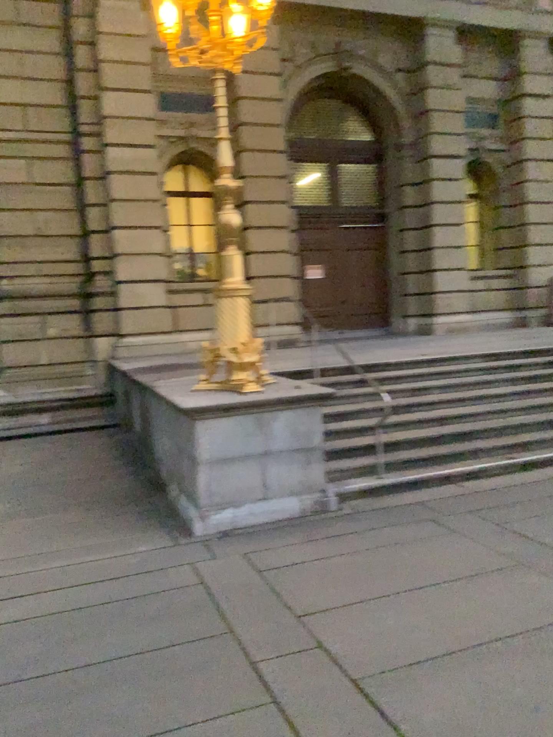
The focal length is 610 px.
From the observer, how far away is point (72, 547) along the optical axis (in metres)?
4.97

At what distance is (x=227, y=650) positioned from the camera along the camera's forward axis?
3.35 metres

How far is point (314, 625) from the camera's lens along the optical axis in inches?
141

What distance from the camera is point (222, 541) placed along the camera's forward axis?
4.99m

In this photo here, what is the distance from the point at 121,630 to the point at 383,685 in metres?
1.58

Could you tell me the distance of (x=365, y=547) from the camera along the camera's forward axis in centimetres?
469

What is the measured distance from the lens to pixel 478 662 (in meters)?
3.09

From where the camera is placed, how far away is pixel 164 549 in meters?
4.86

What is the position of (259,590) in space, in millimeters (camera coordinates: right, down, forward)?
(-107, 1526, 4070)

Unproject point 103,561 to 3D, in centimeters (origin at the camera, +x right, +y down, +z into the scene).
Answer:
(-131, 153, 468)

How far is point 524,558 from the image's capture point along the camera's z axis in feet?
14.0

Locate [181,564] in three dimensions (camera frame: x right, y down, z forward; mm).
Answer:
(-700, 1521, 4570)

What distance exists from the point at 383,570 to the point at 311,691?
1.44m

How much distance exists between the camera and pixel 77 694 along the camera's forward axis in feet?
9.90
